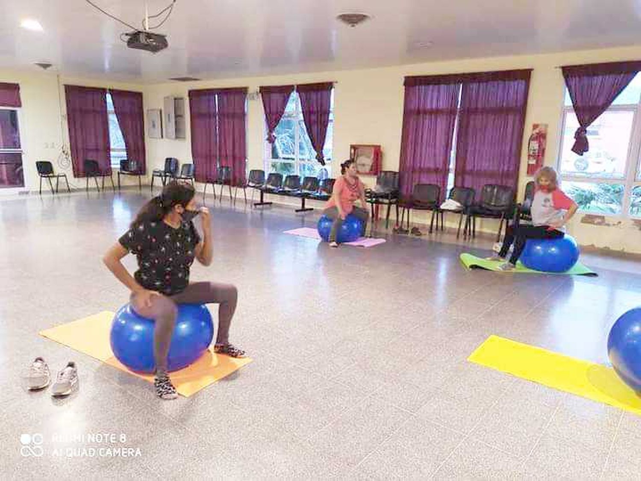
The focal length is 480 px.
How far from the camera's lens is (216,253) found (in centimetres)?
551

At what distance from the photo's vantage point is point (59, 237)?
6090mm

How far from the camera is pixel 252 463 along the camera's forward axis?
1.98 meters

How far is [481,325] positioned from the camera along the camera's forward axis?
3551 mm

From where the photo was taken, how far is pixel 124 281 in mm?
2346

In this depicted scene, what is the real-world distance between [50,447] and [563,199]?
15.4ft

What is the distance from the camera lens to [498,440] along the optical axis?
2.18 meters

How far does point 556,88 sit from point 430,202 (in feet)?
7.41

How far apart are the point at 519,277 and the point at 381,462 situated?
11.1 ft

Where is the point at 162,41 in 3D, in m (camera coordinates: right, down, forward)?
(-1.56, -1.97, 4.69)

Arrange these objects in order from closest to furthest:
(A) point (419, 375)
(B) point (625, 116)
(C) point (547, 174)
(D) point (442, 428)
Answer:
(D) point (442, 428) → (A) point (419, 375) → (C) point (547, 174) → (B) point (625, 116)

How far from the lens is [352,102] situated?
8383mm

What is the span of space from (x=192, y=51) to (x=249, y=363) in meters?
5.69

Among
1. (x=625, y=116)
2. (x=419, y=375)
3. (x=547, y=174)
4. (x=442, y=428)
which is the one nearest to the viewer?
(x=442, y=428)

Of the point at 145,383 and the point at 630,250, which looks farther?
the point at 630,250

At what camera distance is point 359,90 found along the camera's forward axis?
27.1ft

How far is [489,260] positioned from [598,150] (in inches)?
95.1

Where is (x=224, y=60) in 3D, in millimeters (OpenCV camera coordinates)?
(-1555, -2916, 7703)

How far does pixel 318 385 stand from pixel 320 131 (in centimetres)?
679

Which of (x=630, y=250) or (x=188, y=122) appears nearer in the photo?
(x=630, y=250)

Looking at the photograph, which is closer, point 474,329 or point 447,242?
point 474,329

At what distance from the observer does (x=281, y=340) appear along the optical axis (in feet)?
10.5

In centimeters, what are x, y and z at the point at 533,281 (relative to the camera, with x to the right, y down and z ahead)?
(210, 41, 470)
